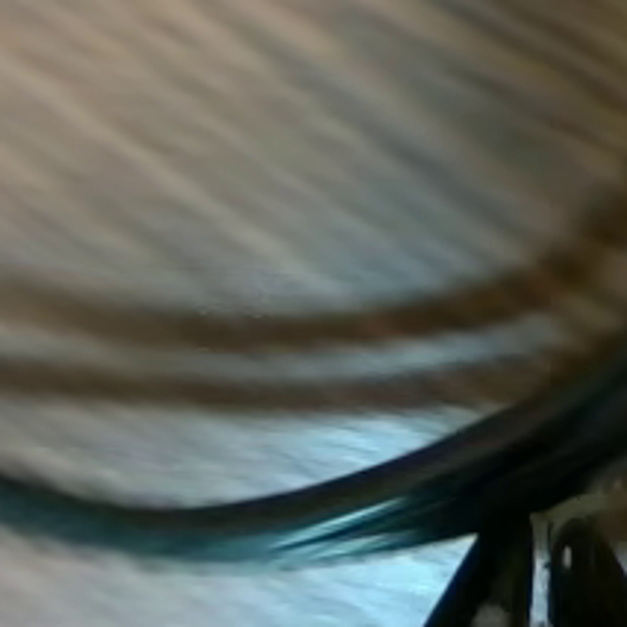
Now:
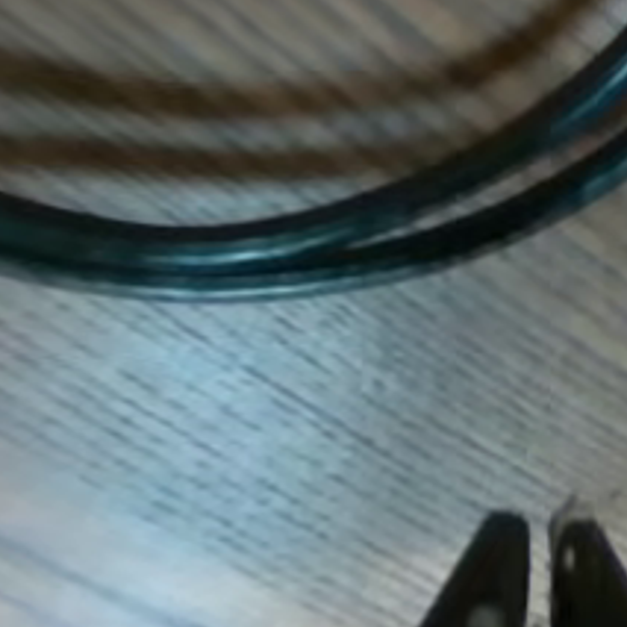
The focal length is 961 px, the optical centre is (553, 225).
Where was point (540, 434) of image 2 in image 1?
out of view
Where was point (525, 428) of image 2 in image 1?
out of view
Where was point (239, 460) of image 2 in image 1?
out of view
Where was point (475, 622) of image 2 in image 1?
on the gripper
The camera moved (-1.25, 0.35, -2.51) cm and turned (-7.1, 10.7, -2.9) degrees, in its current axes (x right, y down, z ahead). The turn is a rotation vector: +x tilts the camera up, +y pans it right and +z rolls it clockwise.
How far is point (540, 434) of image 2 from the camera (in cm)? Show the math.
Match in image 1: out of view, so can't triangulate
Depth ≈ 13.3 cm
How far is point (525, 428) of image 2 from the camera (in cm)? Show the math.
Match in image 1: out of view, so can't triangulate
Depth ≈ 13.3 cm
